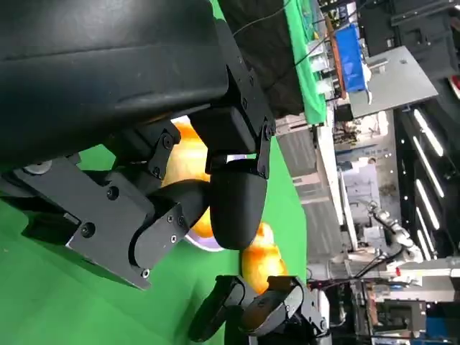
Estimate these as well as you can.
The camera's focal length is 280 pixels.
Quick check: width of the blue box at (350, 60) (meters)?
0.080 meters.
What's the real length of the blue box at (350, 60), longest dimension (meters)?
0.242 meters.
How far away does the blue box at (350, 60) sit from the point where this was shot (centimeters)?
107.4 centimeters.
